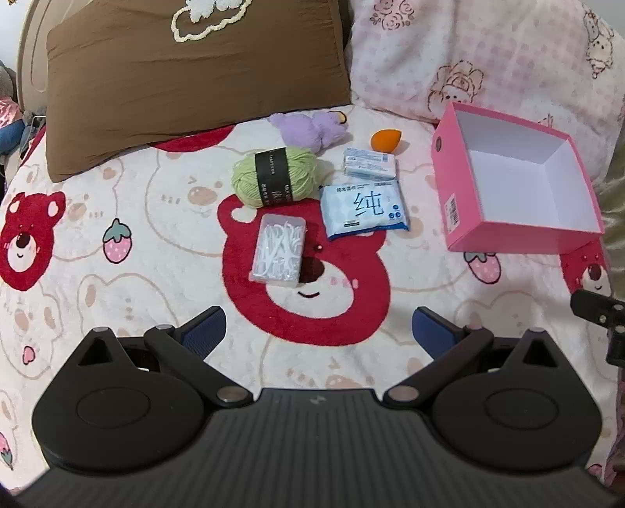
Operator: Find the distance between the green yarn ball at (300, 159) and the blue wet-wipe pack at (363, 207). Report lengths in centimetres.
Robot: 11.2 cm
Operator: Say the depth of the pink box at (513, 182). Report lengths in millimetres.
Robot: 460 mm
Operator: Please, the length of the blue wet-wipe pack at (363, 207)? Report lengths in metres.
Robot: 0.120 m
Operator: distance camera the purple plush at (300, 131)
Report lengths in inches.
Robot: 17.1 in
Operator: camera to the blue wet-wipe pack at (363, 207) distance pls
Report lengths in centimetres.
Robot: 41.4 cm
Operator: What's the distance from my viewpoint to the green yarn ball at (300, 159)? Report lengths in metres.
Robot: 0.386 m
